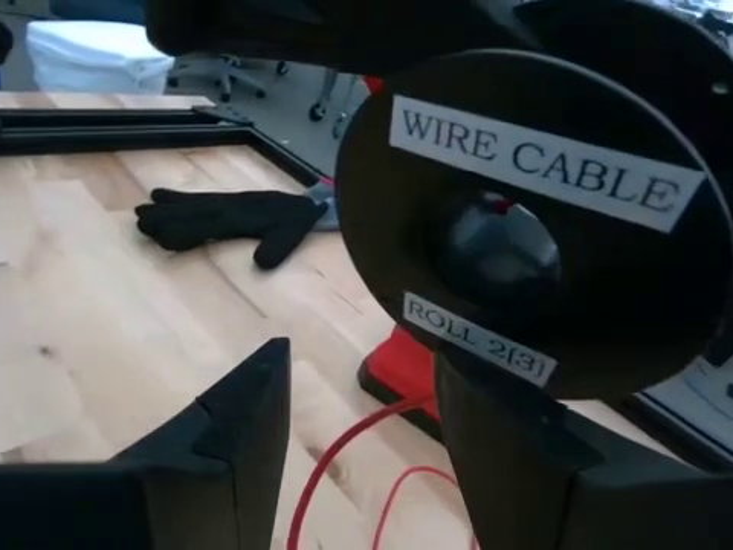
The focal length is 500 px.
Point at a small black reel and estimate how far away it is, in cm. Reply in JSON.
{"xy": [478, 245], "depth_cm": 9.2}
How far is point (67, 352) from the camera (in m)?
0.29
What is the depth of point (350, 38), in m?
0.10
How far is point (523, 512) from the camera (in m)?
0.07
